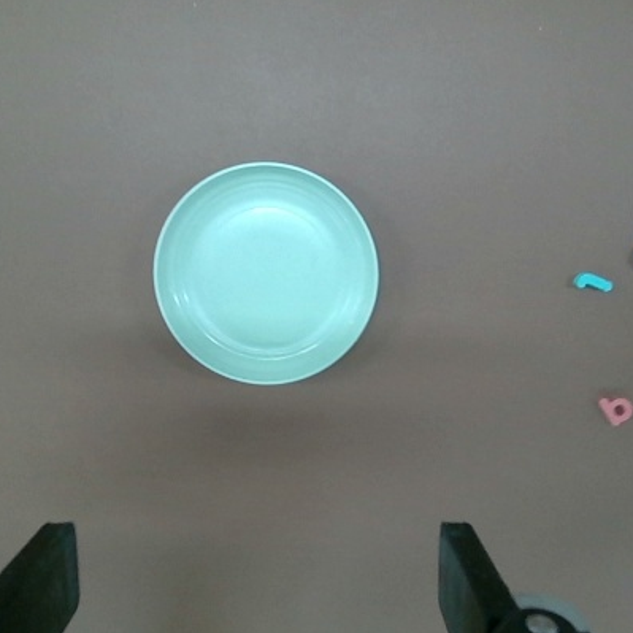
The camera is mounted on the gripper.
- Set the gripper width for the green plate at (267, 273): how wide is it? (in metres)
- I'd say 0.20 metres.
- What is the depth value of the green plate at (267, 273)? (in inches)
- I'd say 22 inches.
